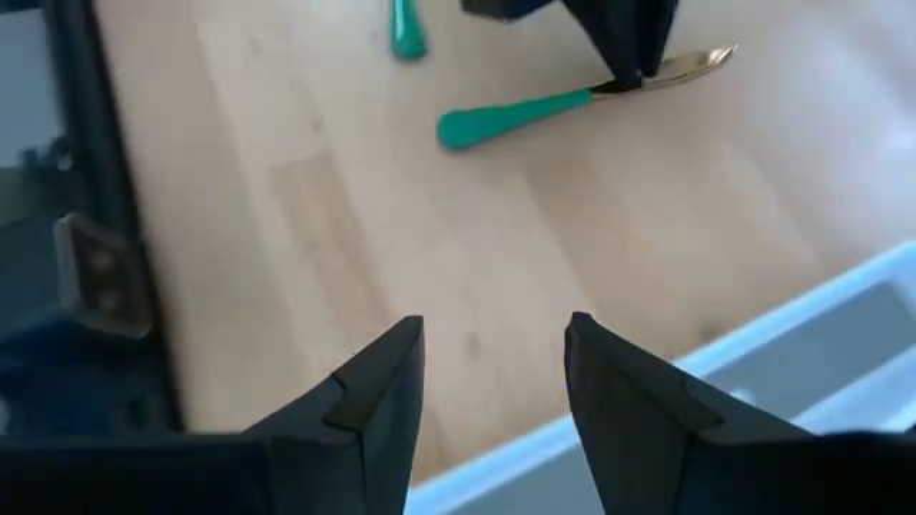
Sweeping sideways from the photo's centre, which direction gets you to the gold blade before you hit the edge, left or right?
Right.
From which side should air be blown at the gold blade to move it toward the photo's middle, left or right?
Right.
